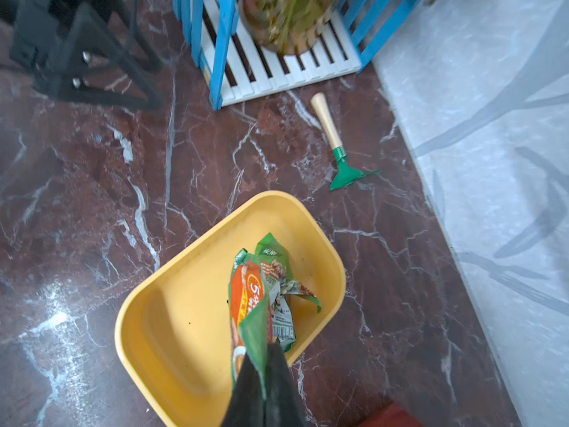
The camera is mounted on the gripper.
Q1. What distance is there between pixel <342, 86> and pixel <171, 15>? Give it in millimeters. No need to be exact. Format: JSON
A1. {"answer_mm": 304}

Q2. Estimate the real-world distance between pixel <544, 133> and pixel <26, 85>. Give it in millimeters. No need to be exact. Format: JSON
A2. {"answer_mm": 677}

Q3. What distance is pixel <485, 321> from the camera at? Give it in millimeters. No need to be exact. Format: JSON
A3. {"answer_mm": 485}

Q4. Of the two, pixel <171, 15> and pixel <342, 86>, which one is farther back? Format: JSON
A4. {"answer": "pixel <342, 86>"}

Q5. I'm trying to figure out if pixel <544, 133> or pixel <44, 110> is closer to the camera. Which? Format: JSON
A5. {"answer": "pixel <44, 110>"}

